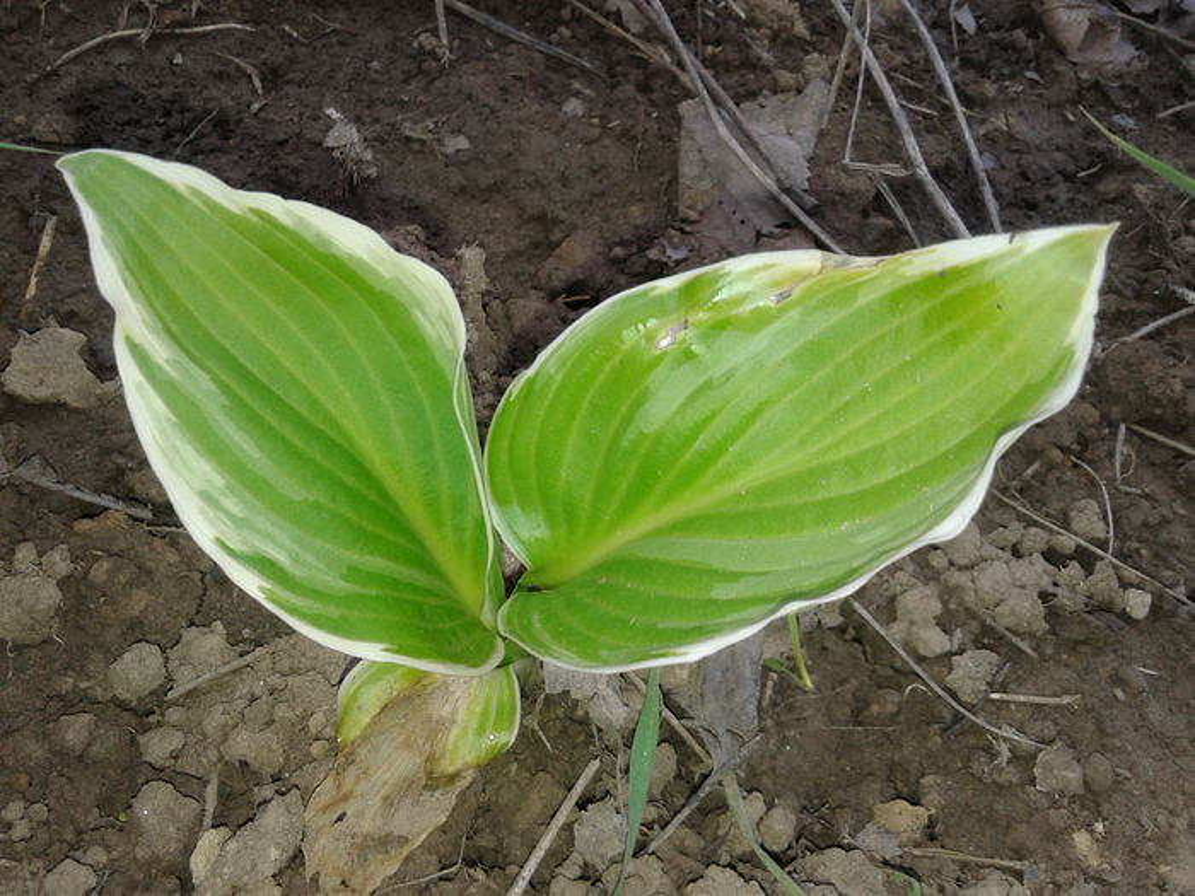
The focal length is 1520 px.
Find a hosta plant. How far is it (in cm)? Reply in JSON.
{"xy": [579, 449], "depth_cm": 31.9}
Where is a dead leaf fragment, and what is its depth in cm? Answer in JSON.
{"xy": [384, 791], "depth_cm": 33.9}
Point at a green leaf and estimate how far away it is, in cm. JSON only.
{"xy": [774, 432], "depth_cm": 30.3}
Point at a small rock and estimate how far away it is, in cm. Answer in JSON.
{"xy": [163, 821], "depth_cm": 33.7}
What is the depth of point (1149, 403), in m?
0.421
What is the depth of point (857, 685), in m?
0.374
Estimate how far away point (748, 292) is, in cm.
30.2
